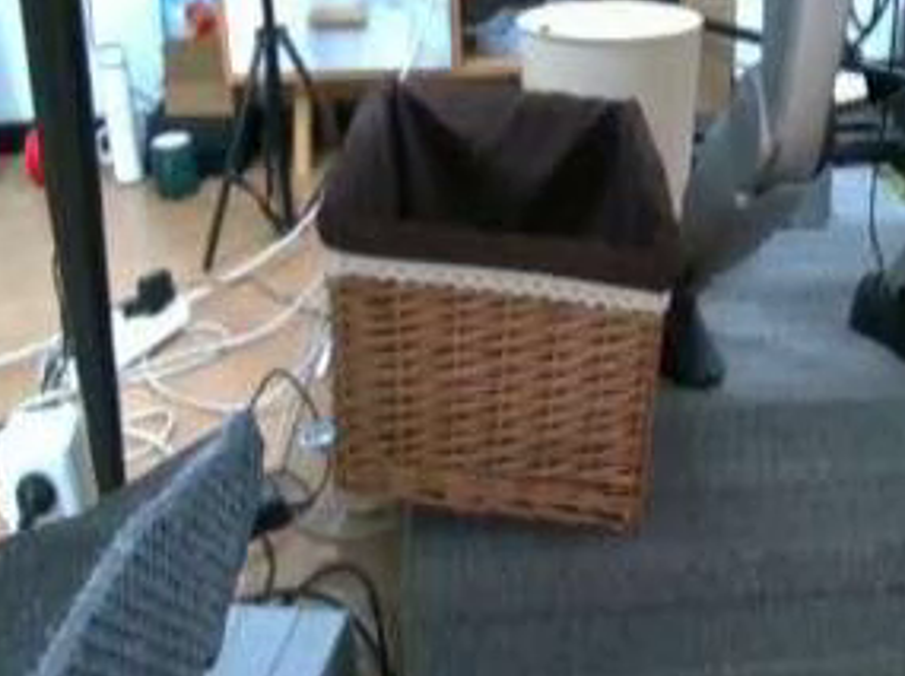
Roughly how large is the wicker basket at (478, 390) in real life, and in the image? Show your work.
True size: about 28.8 cm
Edges: (338, 375), (653, 409)
Size in pixels = sqrt((653 - 338)^2 + (409 - 375)^2) = 317 px
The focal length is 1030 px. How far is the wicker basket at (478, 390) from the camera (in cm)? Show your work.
Distance = focal length * true size / size in pixels = 1030 * 28.8 / 317 = 93.6 cm
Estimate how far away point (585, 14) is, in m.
1.38
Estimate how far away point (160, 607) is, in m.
0.10
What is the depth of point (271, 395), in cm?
148.6
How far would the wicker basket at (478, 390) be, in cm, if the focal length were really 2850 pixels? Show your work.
Distance = focal length * true size / size in pixels = 2850 * 28.8 / 317 = 258.9 cm
